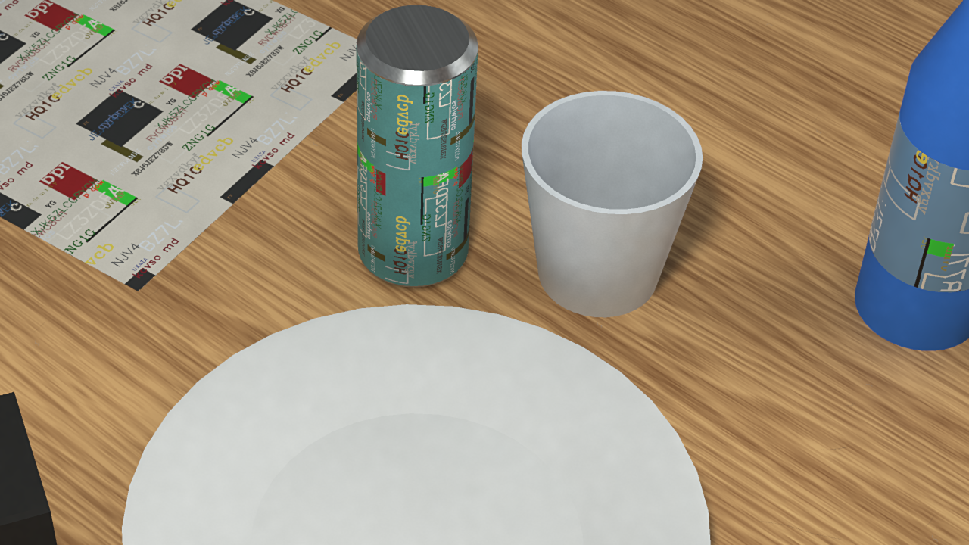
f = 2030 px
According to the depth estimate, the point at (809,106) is 106.3 cm from the camera.
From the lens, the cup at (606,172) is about 96.7 cm away.
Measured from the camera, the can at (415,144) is 89.0 cm away.
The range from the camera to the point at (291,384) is 90.0 cm.
